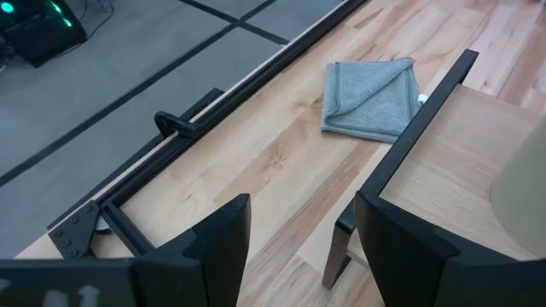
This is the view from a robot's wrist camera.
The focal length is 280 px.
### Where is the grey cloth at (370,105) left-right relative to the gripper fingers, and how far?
Looks like 13.9 cm to the right.

